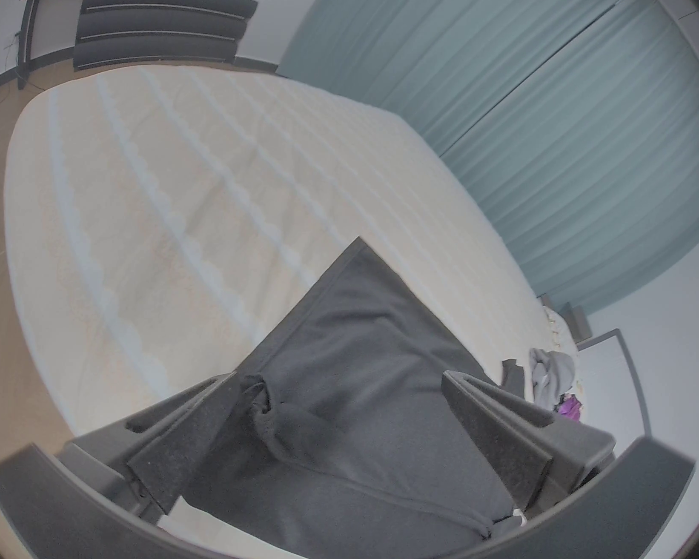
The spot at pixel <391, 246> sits 13.0 inches from the camera.
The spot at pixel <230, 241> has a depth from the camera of 7.1 inches.
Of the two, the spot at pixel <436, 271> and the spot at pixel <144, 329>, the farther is the spot at pixel <436, 271>.
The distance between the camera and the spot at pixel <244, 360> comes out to 5.9 inches.
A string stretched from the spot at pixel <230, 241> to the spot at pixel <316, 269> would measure 3.6 inches.
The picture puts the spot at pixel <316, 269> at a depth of 9.0 inches.
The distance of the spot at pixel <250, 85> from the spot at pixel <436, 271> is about 20.3 inches.
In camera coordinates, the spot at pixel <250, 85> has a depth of 12.6 inches.
